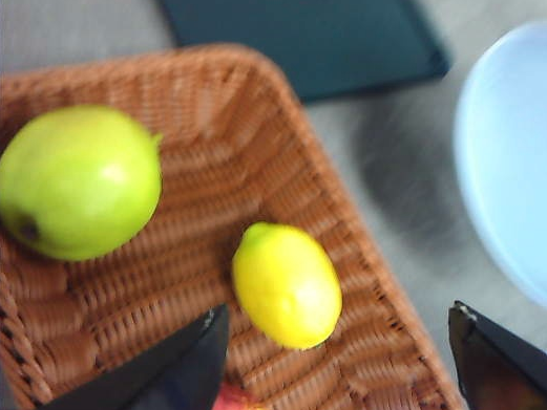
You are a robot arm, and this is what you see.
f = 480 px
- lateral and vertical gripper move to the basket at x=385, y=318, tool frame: 0.03 meters right, then 0.09 meters down
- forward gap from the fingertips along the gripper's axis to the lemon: 0.12 meters
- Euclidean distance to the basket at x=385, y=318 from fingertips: 0.17 meters
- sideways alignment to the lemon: 0.03 meters left
